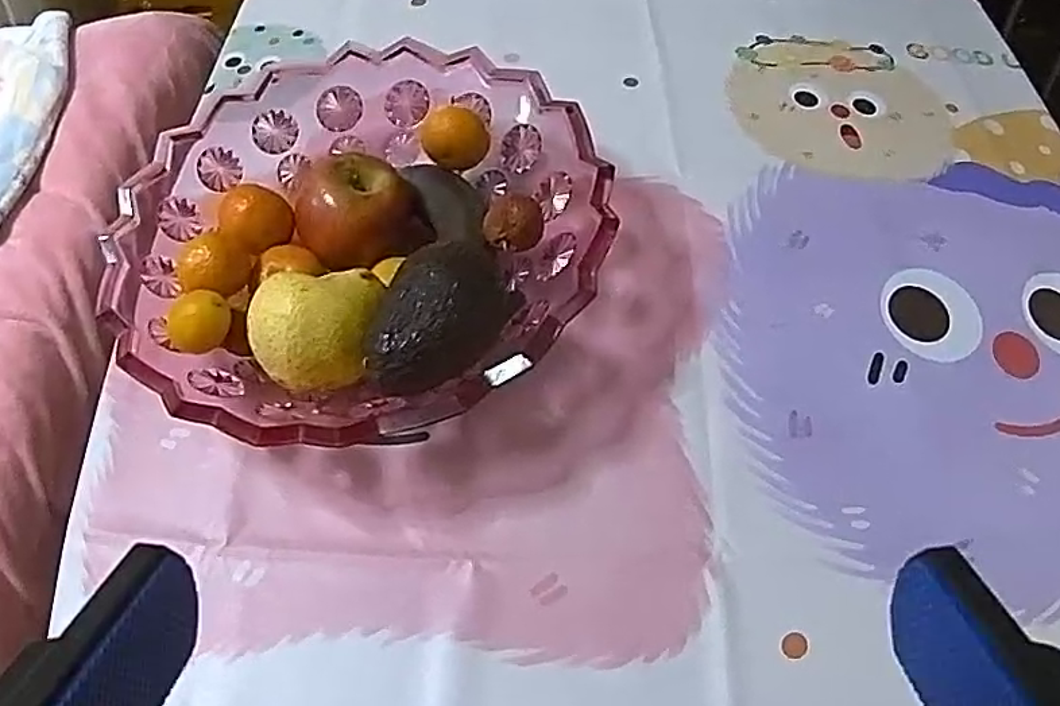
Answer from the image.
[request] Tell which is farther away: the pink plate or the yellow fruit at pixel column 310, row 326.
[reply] The pink plate.
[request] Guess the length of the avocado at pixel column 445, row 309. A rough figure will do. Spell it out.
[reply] Eight centimetres.
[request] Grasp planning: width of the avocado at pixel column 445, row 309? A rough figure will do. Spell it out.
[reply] Five centimetres.
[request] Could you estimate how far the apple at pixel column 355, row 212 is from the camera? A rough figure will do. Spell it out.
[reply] Forty-four centimetres.
